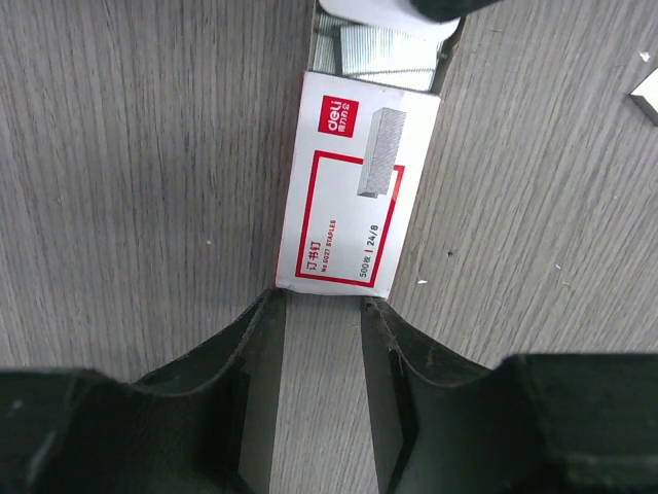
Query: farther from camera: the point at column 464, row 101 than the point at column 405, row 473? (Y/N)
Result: Y
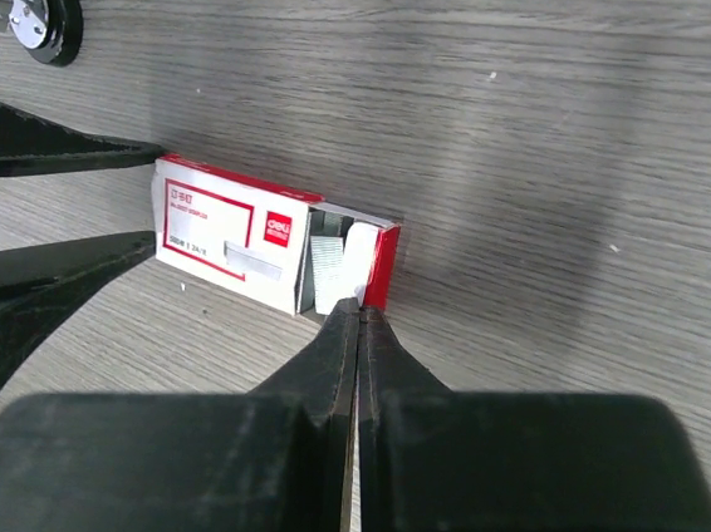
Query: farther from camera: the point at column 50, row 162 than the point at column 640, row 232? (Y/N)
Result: Y
